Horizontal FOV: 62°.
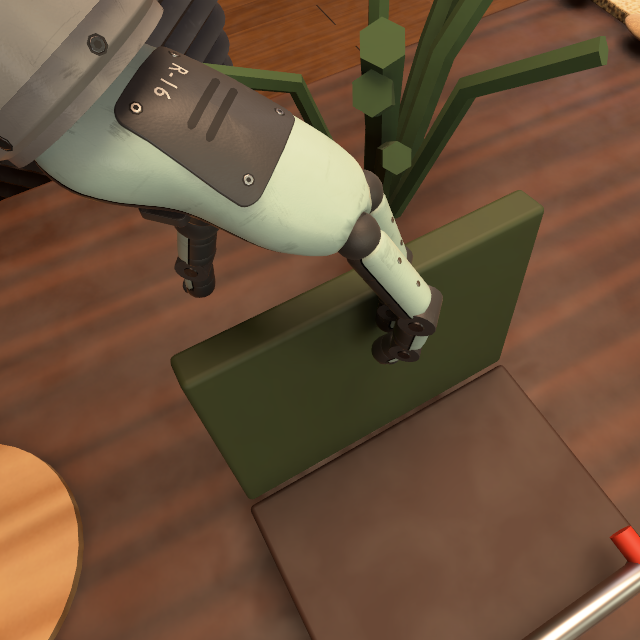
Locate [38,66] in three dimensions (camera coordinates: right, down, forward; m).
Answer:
(-0.054, -0.048, 0.101)

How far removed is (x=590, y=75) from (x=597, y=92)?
0.026 meters

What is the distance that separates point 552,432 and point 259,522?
17.9 cm

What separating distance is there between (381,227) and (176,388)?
10.22 inches

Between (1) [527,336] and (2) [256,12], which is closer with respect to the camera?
(1) [527,336]

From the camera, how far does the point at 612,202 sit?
0.464 metres

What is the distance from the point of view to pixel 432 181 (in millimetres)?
479

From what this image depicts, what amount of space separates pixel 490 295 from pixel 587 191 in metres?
0.274

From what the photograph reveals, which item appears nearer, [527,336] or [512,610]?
[512,610]

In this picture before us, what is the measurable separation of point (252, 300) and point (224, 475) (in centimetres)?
13.8

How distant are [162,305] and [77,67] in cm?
32.6

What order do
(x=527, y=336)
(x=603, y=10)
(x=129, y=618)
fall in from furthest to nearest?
(x=603, y=10), (x=527, y=336), (x=129, y=618)

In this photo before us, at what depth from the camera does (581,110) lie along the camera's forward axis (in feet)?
1.709

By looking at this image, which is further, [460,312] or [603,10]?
[603,10]

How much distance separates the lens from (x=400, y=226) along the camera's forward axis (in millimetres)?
455

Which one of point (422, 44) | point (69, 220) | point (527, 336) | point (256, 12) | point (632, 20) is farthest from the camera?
point (256, 12)

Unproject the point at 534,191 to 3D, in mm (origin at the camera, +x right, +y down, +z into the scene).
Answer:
(191, -115, 471)

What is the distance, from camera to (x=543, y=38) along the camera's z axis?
577 mm

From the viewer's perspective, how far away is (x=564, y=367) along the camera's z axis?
0.389 metres

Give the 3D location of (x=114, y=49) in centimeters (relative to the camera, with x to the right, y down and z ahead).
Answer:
(-4.3, -5.7, 11.1)

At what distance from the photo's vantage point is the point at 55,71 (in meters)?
0.105

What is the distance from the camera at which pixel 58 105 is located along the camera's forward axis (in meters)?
0.109

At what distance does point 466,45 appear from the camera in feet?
1.881
